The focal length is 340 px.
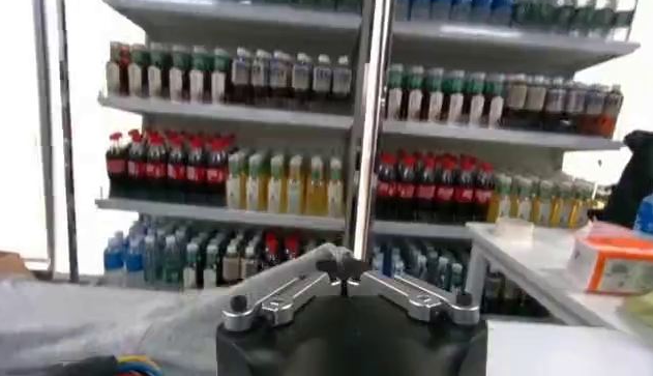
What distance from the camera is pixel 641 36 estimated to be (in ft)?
5.28

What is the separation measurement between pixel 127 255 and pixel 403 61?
1.31 meters

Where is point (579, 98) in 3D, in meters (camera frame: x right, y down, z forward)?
(0.897, -0.315, 1.193)

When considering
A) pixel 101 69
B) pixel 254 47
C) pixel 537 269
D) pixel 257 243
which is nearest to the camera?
pixel 537 269

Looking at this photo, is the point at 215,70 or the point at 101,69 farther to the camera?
the point at 101,69

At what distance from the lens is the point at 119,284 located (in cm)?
123.8

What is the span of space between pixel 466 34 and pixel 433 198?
57.8 centimetres

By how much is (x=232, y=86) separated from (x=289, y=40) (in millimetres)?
360

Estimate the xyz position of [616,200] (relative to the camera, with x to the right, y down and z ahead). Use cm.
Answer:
(84.7, 3.6, 97.5)

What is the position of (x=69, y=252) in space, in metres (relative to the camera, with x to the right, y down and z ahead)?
(-0.861, 0.215, 1.148)

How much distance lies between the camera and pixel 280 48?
1451 mm

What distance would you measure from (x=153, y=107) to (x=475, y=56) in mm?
1235

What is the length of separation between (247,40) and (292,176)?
0.64 metres

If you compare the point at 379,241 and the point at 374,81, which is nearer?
the point at 374,81

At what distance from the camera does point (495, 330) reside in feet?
1.52

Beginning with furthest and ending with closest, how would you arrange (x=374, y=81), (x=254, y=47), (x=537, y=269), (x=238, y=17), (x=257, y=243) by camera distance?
(x=254, y=47), (x=257, y=243), (x=238, y=17), (x=374, y=81), (x=537, y=269)

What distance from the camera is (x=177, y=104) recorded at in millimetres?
1176

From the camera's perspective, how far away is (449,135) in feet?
3.95

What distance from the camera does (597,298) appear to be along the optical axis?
0.60 m

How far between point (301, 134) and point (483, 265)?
0.91 metres

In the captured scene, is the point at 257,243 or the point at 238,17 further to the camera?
the point at 257,243

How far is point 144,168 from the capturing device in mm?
1209

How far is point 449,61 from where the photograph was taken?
56.79 inches
